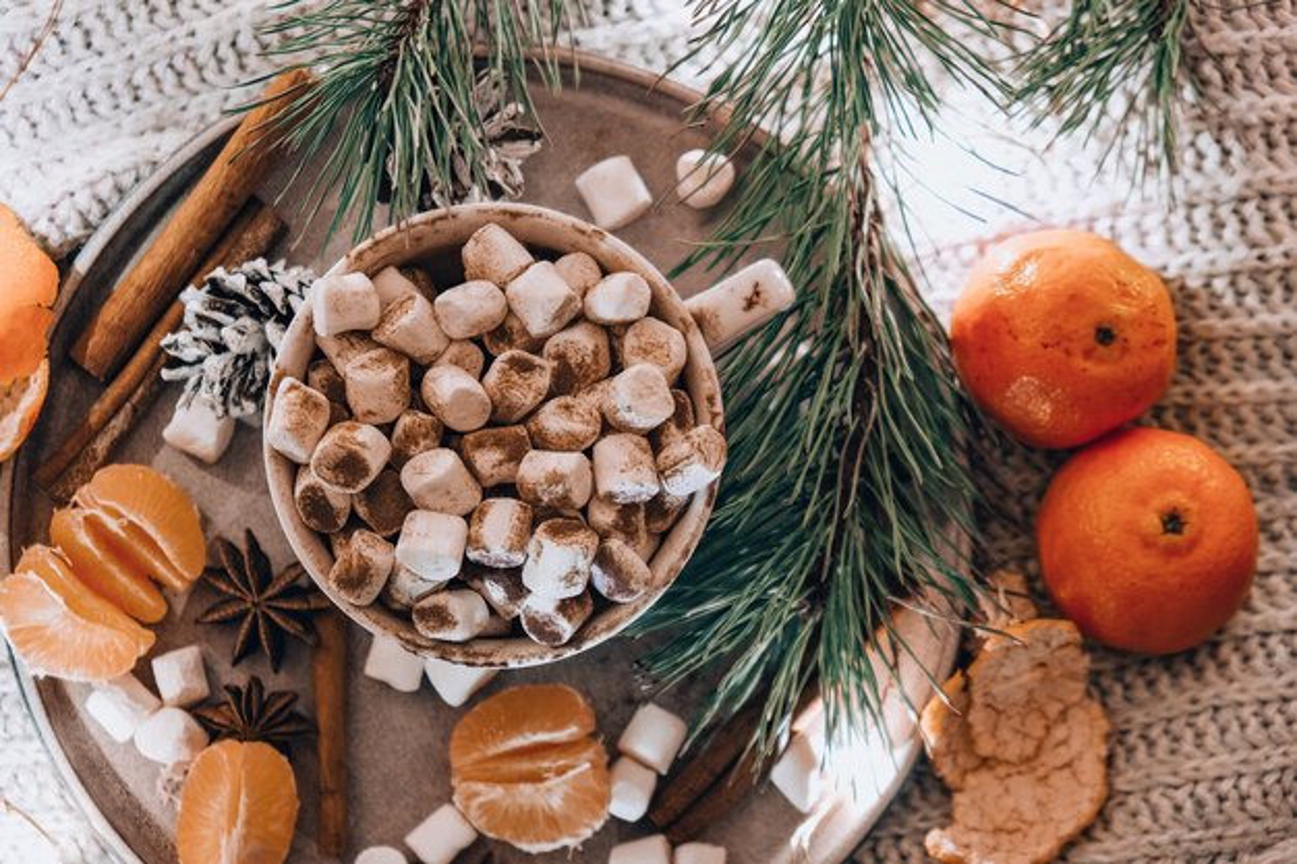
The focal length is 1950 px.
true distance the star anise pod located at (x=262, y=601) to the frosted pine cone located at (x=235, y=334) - 2.7 in
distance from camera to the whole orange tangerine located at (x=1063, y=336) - 19.2 in
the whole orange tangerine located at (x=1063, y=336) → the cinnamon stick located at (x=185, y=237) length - 8.9 in
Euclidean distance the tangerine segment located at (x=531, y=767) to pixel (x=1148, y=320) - 7.7 in
